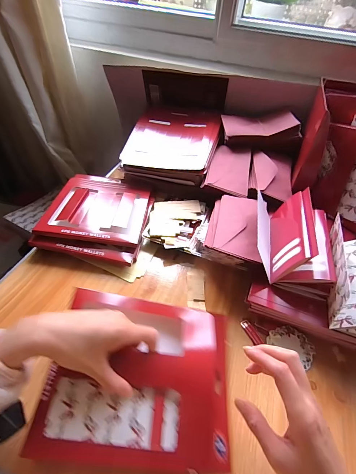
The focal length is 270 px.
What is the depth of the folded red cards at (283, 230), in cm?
48.2
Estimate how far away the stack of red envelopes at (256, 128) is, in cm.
69.8
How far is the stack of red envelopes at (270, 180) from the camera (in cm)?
63.2
